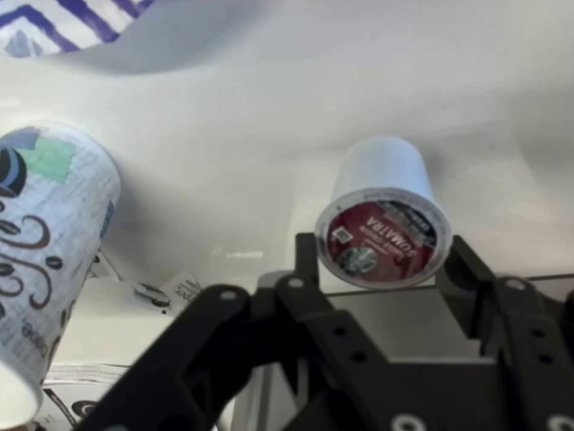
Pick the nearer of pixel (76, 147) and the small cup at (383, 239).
The nearer one is the small cup at (383, 239).
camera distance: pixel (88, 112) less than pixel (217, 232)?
Yes.
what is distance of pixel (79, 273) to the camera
It's about 185 mm away.
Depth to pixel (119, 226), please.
Estimated at 257 mm.
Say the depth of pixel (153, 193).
Pixel (153, 193) sits about 238 mm away.
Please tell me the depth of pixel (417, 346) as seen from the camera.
238 mm.
